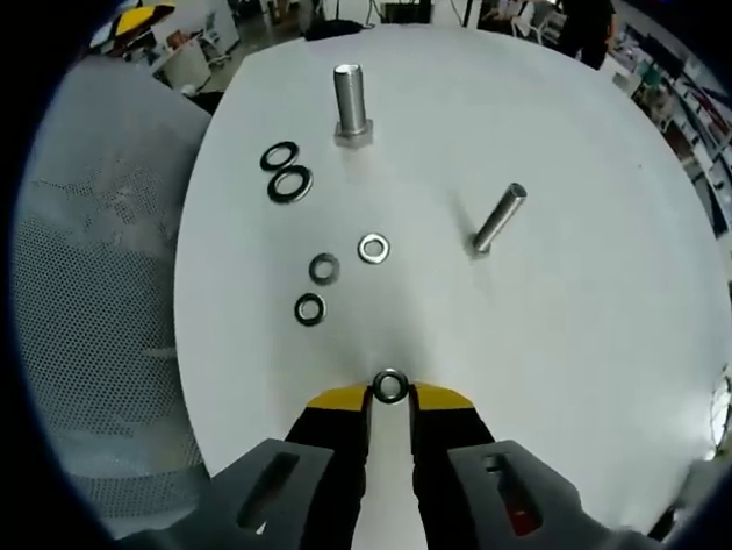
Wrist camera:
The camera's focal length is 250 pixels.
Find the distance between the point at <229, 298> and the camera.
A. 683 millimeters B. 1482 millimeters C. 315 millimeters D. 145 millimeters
D
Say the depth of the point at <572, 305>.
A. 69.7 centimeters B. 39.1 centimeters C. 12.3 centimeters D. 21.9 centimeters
C
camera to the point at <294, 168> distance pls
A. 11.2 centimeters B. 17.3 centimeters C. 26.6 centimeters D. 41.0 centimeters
B
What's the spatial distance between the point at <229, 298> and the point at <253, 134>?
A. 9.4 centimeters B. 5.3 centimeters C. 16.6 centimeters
C
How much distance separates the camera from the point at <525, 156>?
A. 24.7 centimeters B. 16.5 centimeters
B
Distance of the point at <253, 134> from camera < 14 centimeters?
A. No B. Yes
A
